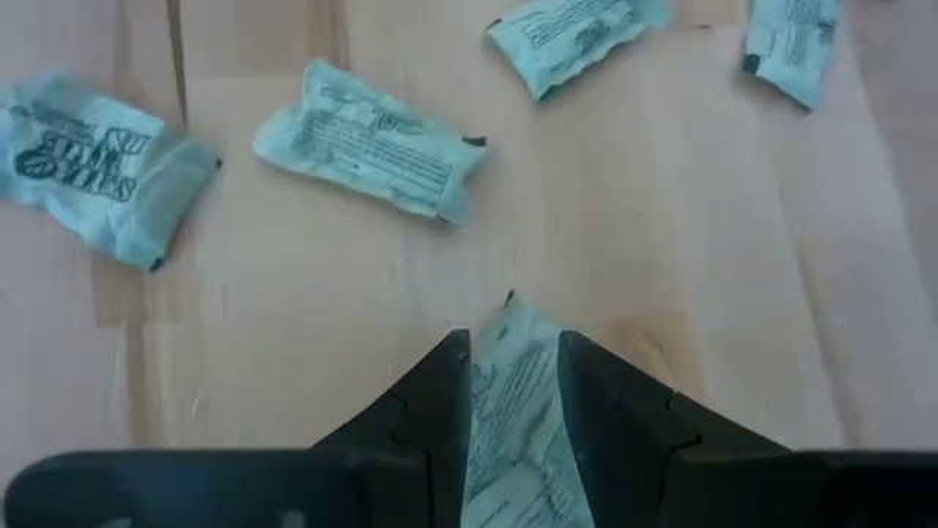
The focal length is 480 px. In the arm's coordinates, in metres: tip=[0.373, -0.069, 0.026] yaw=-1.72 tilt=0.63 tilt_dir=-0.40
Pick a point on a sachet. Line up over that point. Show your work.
Sachet: pixel (507, 418)
Spot straight below the gripper: (502, 356)
Offset right in the image ≈ 0.001 m
Offset up in the image ≈ -0.016 m
Image right, in the arm's axes = (cos(yaw), sin(yaw)) = (cos(-1.72), sin(-1.72)) = (-0.149, -0.989)
Image up, in the arm's axes = (-sin(yaw), cos(yaw)) = (0.989, -0.149)
Move = offset right * image right + offset up * image up = 0.001 * (-0.149, -0.989) + (-0.016) * (0.989, -0.149) = (-0.016, 0.001) m
New position = tip + move = (0.373, -0.069) + (-0.016, 0.001) = (0.357, -0.068) m
Distance to move = sqrt((-0.016)^2 + 0.001^2) = 0.016 m
Lined up already (within 0.02 m)? 0.016 < 0.02, so yes
